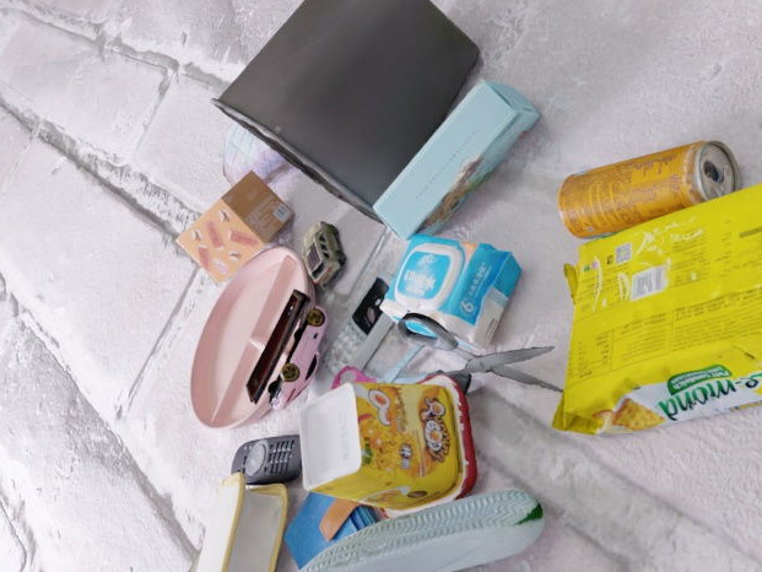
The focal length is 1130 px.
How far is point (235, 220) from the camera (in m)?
1.336
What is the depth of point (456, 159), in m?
1.075
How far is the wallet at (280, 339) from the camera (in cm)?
119.3
